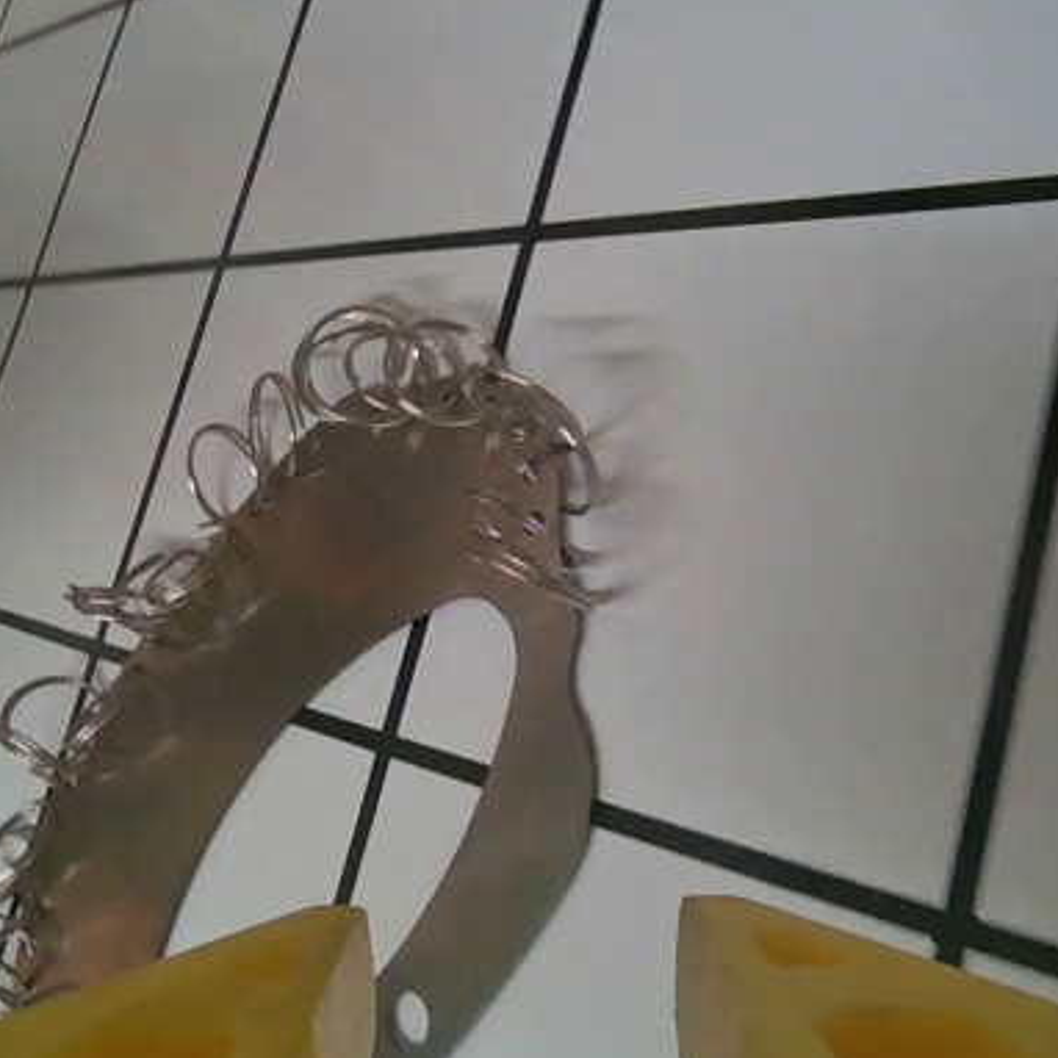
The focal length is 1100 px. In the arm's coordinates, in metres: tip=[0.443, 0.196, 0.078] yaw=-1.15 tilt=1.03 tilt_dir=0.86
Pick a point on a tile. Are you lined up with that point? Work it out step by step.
Tile: at (738, 84)
Where the gripper would land if lowered straight down: (814, 983)
Gap right in the picture: about 0.009 m (measured in the arm's xy plane; from this camera angle, the point appears left of the landing spot)
Gap up in the picture: about 0.146 m
Picture right, in the arm's axes = (cos(yaw), sin(yaw)) = (cos(-1.15), sin(-1.15)) = (0.408, -0.913)
Picture up, in the arm's axes = (-sin(yaw), cos(yaw)) = (0.913, 0.408)
Move = gap right * picture right + gap up * picture up = 0.009 * (0.408, -0.913) + 0.146 * (0.913, 0.408) = (0.137, 0.051) m
Goal = tip + move = (0.443, 0.196) + (0.137, 0.051) = (0.580, 0.247) m
Distance to move = sqrt(0.137^2 + 0.051^2) = 0.146 m
Lined up (within 0.02 m)? 0.146 >= 0.02, so no
